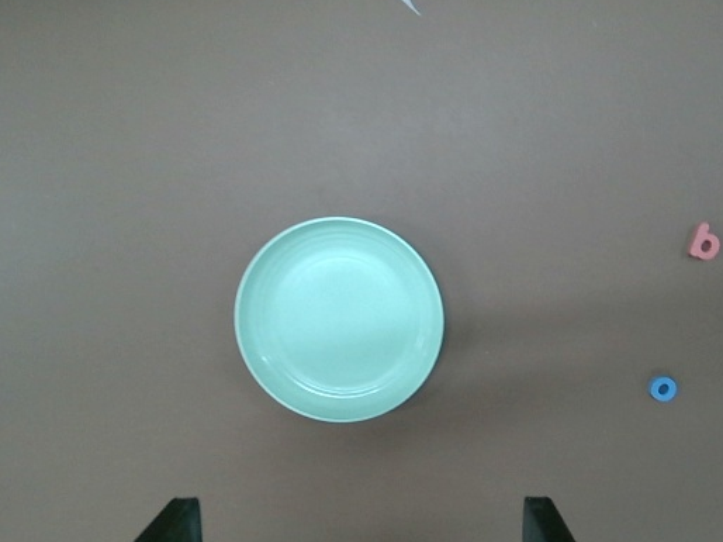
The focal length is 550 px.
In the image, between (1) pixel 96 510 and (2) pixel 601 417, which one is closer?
(2) pixel 601 417

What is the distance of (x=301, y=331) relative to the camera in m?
0.540

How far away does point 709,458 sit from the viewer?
52.0 cm

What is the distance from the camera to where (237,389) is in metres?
0.558

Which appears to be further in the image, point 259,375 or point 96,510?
point 96,510

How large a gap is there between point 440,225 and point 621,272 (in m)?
0.181

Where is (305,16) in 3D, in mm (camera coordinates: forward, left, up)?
(517, 50, 233)

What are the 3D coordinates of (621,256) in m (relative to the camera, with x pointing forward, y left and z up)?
(0.511, -0.251, 0.014)

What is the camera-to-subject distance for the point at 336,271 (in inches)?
20.97

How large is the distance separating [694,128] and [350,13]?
33.6cm

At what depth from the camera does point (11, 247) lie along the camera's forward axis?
0.564m

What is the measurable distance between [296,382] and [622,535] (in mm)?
376

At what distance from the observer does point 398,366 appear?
1.742ft

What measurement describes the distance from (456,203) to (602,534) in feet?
1.235

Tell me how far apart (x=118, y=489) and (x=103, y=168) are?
332 mm

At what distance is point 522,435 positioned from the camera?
535 millimetres

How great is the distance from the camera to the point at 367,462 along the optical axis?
1.813ft

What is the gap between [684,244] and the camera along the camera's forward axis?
504 mm

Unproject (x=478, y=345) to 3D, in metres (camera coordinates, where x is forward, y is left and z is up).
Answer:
(0.531, -0.117, -0.074)

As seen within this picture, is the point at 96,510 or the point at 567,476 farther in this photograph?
the point at 96,510

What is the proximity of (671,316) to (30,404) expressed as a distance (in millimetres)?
658
